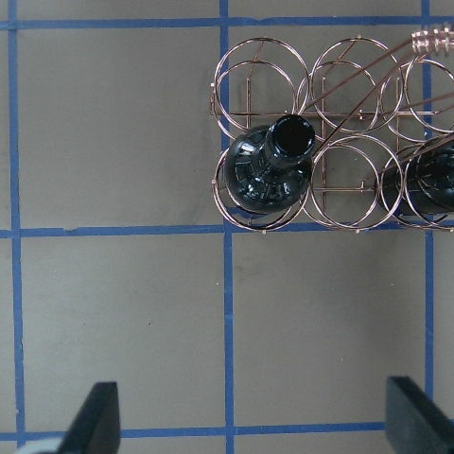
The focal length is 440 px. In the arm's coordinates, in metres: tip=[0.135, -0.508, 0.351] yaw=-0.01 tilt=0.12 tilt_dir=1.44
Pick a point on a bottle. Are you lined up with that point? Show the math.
Bottle: pixel (278, 188)
Where the gripper would land: (224, 285)
Gap right in the image ≈ 0.039 m
Gap up in the image ≈ 0.092 m
Image right, in the arm's axes = (cos(yaw), sin(yaw)) = (cos(-0.01), sin(-0.01)) = (1.000, -0.010)
Image up, in the arm's axes = (-sin(yaw), cos(yaw)) = (0.010, 1.000)
Move = gap right × image right + gap up × image up = 0.039 × (1.000, -0.010) + 0.092 × (0.010, 1.000) = (0.040, 0.092) m
New position = tip + move = (0.135, -0.508) + (0.040, 0.092) = (0.175, -0.416) m
Distance to move = √(0.040² + 0.092²) = 0.100 m
Lined up (within 0.02 m)? 0.100 ≥ 0.02, so no
